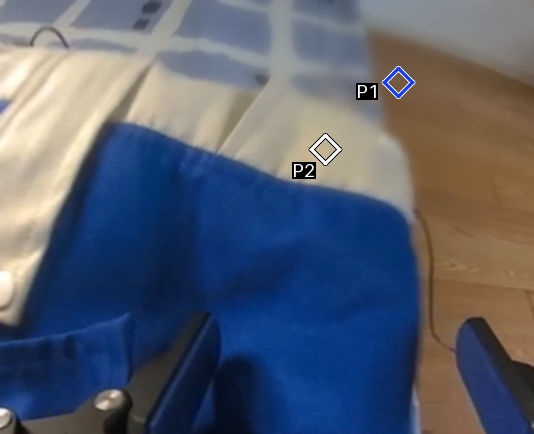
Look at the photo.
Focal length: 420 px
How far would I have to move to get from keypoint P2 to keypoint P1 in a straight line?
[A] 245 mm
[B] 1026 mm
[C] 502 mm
B
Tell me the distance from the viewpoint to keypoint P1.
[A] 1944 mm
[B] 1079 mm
B
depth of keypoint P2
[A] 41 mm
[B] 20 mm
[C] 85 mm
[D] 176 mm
D
